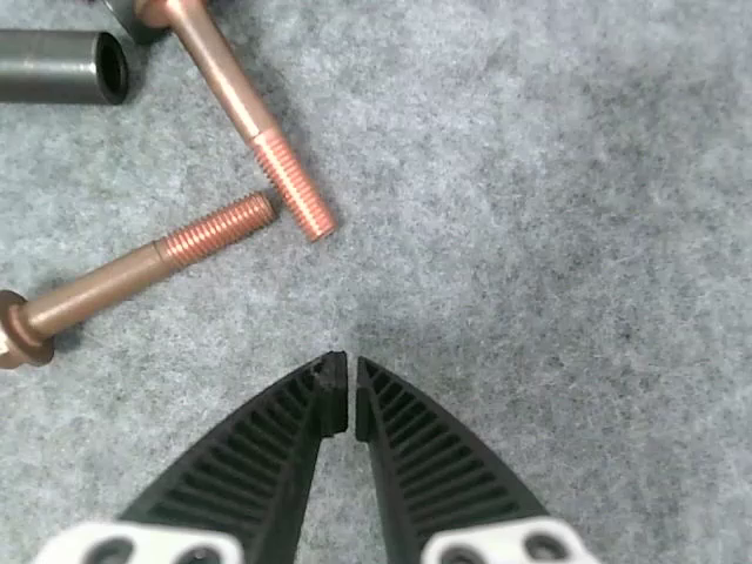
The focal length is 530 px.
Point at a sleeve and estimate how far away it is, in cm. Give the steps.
Location: (59, 68)
Edge pixels: (64, 104), (65, 31)
Size in pixels = sqrt((65 - 64)**2 + (104 - 31)**2) = 73 px
Actual size ~ 1.8 cm
Depth = focal length * actual size / size in pixels = 530 * 1.8 / 73 = 13.1 cm
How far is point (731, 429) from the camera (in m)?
0.140
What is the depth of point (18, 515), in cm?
13.4
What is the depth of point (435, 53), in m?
0.148
